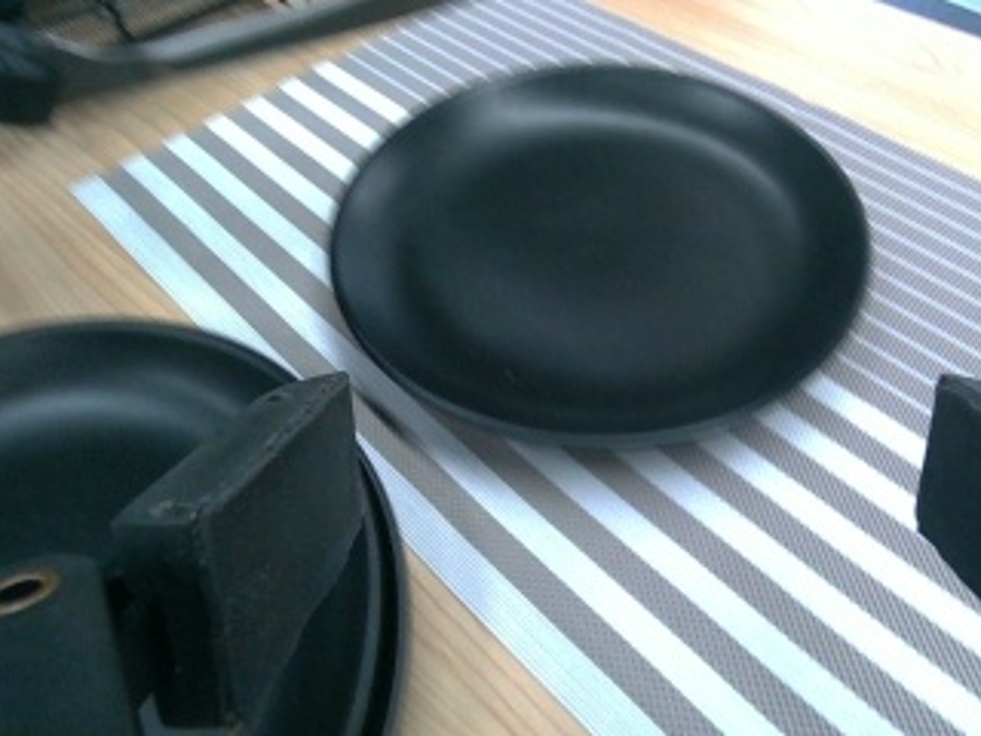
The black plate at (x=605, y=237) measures 8.1 inches across.
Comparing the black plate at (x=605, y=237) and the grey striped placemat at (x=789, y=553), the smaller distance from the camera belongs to the grey striped placemat.
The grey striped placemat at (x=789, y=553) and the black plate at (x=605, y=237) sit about 5.8 inches from each other.
